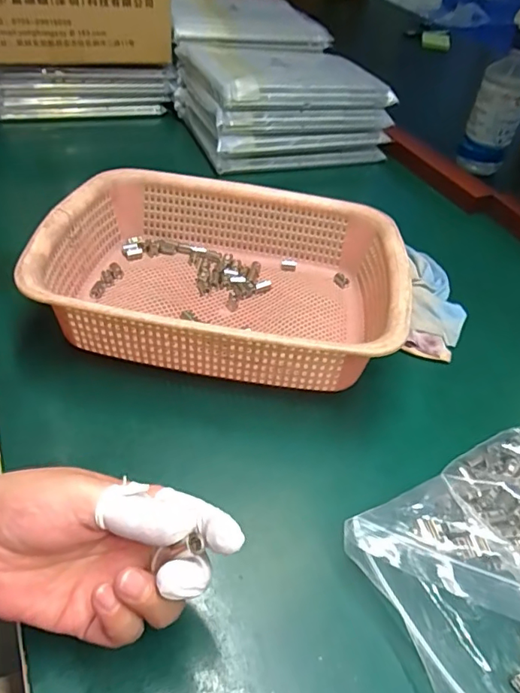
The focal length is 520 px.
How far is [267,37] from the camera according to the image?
748mm

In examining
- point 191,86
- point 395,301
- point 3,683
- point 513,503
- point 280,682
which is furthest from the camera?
point 191,86

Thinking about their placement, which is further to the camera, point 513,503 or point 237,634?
point 513,503

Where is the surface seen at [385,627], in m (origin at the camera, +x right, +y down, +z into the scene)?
(0.071, 0.160, 0.297)

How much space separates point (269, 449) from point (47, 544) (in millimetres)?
174

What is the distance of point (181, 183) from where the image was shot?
1.665 ft

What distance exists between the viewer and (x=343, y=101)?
2.254 ft

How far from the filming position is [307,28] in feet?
2.511

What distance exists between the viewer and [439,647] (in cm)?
28.9

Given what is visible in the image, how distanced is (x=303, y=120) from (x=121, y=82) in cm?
28.0

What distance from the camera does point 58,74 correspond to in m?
0.698

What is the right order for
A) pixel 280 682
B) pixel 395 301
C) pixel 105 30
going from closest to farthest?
pixel 280 682 → pixel 395 301 → pixel 105 30

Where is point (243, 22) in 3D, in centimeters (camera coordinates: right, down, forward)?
(-2.5, -48.3, 76.2)

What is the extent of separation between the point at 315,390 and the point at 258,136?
41.5cm

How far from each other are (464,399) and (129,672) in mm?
324

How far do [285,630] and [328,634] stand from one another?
0.024m

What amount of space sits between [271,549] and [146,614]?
0.115 meters

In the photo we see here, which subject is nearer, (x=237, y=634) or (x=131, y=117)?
(x=237, y=634)

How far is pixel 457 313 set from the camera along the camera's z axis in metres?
0.505

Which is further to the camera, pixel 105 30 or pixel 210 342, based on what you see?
pixel 105 30

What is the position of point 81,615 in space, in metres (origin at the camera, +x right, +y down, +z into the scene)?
(-0.082, 0.123, 0.239)

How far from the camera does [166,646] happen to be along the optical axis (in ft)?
0.914

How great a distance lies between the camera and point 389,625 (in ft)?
0.976
